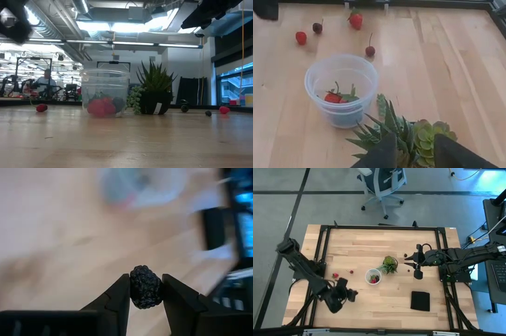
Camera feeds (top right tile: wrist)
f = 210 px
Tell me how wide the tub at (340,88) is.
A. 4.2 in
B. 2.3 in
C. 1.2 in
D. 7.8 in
A
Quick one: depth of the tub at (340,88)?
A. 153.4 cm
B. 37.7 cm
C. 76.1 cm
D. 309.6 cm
B
